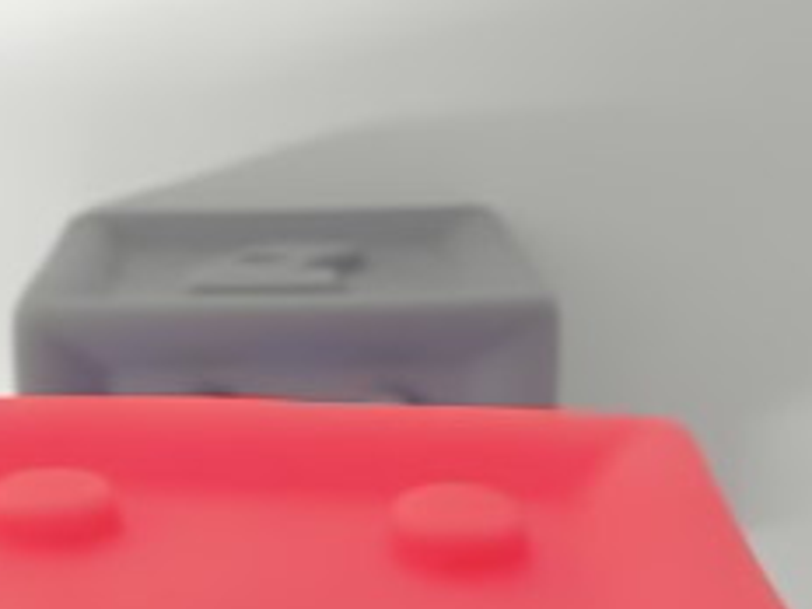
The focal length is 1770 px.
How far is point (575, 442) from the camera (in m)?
0.104
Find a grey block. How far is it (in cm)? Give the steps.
Location: (309, 306)
Endpoints: (26, 295), (554, 307)
Size in the image = √((554 − 26)² + (307 − 295)²) = 528 px
Physical size ≈ 5.3 cm
Depth = focal length × physical size ÷ size in the image = 1770 × 5.3 ÷ 528 = 17.8 cm
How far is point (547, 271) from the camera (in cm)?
22.4
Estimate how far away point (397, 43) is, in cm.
21.6
